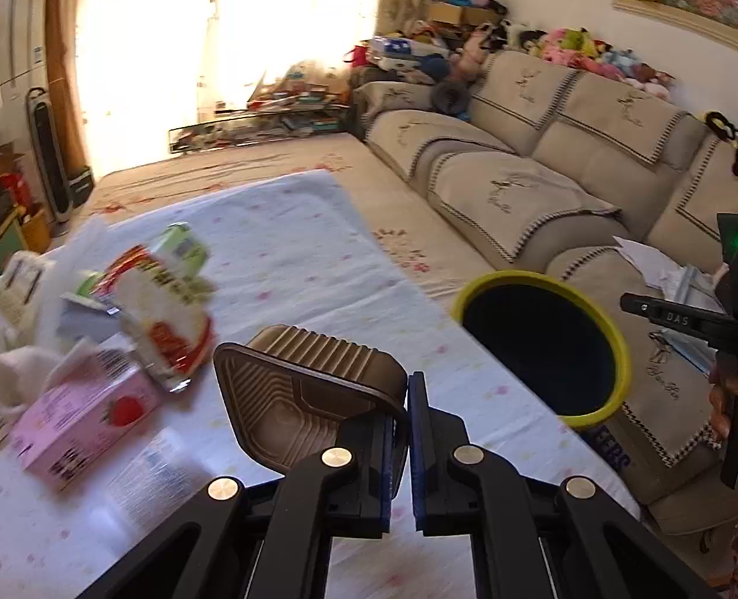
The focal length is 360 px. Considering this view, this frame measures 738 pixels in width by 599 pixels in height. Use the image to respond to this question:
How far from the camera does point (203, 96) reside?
2197mm

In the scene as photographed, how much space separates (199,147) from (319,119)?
2.846 feet

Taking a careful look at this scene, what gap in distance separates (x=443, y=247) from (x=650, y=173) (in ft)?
3.098

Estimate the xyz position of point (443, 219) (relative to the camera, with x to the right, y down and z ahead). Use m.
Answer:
(0.321, -0.347, 1.527)

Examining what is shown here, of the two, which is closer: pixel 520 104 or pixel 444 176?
pixel 444 176

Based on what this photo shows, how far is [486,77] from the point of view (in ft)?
6.075

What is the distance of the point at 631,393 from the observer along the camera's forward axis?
2.344 ft

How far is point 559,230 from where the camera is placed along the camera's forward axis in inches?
40.32

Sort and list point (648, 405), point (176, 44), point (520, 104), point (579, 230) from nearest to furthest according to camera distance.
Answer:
point (648, 405) → point (579, 230) → point (520, 104) → point (176, 44)

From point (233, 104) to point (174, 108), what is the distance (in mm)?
462

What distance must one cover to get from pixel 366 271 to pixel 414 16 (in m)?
2.897

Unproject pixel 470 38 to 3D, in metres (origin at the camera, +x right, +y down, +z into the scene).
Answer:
(0.654, -1.783, 1.924)

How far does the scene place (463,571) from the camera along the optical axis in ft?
0.571

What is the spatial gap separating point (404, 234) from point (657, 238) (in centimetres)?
103.7

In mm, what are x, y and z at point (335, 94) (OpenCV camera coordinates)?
(-280, -1544, 2415)

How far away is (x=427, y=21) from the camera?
2.191 m

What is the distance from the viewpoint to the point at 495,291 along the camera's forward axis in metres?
0.481

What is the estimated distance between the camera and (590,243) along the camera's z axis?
1.006 metres

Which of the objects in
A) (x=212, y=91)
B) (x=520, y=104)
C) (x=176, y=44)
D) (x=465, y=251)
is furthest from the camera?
(x=212, y=91)

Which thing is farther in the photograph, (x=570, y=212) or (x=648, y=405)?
(x=570, y=212)

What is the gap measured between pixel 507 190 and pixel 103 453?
1297 millimetres

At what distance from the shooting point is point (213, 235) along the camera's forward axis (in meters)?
0.400
